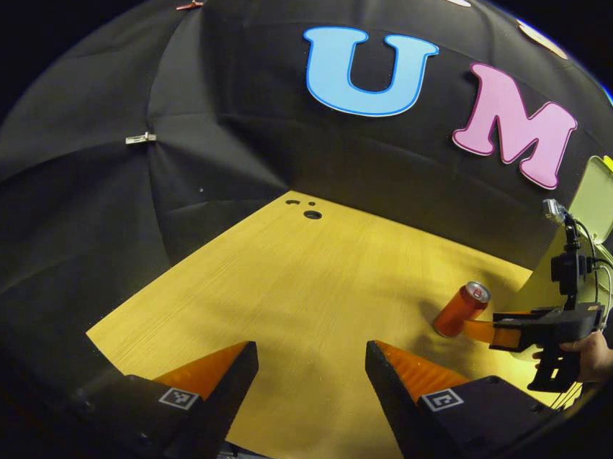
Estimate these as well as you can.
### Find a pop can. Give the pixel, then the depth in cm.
x=460, y=310, 28.9 cm

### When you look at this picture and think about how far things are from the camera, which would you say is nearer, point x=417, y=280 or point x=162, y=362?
point x=162, y=362

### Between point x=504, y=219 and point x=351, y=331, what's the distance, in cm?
57.9

